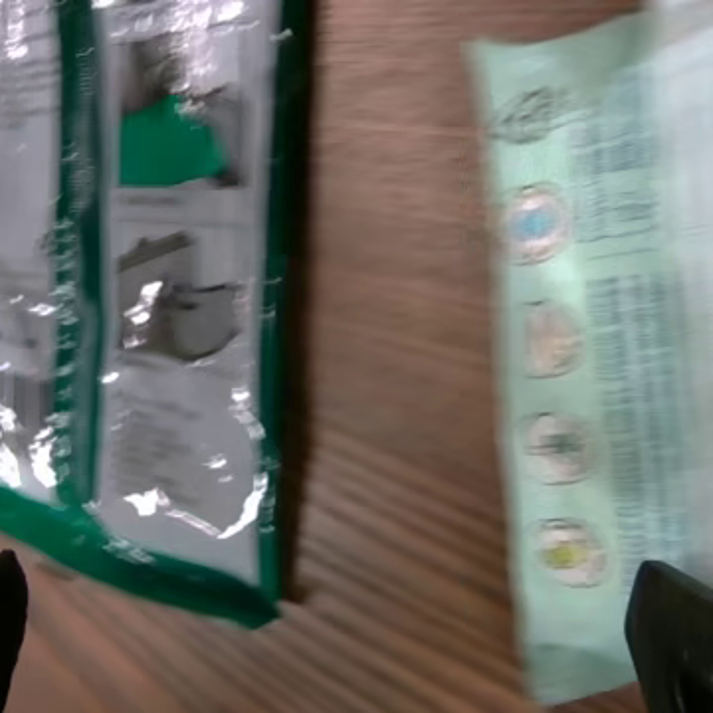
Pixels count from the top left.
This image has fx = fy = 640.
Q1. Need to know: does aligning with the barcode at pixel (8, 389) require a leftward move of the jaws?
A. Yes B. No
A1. A

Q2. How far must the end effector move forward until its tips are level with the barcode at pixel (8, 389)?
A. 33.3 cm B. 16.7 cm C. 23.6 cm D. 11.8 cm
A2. D

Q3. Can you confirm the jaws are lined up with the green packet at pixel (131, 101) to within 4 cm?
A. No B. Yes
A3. A

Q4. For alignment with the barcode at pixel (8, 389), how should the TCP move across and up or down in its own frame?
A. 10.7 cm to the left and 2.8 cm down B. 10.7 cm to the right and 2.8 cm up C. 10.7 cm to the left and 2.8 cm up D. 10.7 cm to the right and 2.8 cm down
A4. A

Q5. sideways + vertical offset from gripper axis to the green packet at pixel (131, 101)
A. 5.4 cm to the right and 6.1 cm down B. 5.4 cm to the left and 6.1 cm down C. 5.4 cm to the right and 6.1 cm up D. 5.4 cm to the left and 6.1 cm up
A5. D

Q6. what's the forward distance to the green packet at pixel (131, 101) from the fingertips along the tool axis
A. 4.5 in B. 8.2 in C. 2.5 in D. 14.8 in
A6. A

